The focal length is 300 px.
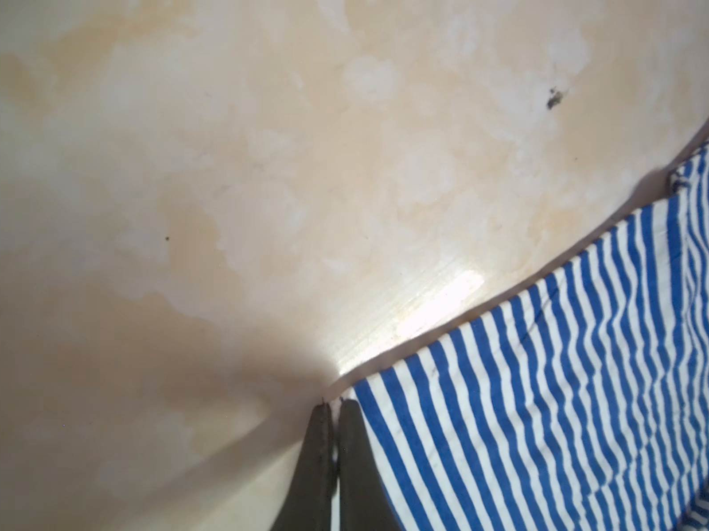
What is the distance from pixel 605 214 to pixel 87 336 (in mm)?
196

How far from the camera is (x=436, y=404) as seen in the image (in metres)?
0.118

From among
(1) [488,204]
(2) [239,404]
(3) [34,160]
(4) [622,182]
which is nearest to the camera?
(3) [34,160]

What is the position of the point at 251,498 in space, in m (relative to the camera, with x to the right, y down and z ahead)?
(-0.034, 0.071, 0.097)

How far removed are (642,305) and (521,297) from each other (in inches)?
3.05

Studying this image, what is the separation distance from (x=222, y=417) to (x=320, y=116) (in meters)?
0.090

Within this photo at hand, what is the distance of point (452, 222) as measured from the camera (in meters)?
0.110

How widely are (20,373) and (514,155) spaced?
0.164 meters

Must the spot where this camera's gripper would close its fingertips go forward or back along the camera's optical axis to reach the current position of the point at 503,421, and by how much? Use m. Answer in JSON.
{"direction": "forward", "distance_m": 0.037}

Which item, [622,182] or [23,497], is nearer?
[23,497]

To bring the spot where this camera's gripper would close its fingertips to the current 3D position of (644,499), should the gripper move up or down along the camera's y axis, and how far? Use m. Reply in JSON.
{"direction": "down", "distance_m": 0.074}

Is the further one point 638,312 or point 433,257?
point 638,312

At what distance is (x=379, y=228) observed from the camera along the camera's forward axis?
0.327 feet

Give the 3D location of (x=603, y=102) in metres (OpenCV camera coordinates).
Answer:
(0.103, -0.063, 0.130)

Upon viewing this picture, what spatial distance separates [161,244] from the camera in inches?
3.00

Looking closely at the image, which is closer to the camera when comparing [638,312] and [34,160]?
[34,160]

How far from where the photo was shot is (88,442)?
77mm

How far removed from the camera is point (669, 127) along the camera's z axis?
0.148 m

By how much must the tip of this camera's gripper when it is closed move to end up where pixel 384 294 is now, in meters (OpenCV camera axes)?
(0.019, -0.038, 0.009)

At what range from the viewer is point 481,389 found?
126 millimetres

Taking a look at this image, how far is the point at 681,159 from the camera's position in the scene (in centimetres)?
15.4

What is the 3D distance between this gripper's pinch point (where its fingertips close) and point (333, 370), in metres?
0.016

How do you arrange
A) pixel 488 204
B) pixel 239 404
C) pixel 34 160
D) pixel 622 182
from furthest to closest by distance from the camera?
pixel 622 182 → pixel 488 204 → pixel 239 404 → pixel 34 160

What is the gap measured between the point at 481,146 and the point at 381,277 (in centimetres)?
5.7

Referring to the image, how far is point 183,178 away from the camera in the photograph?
76mm

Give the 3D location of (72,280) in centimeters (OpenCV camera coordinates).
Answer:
(-7.2, 0.4, 7.0)

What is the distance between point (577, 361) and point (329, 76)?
15.4cm
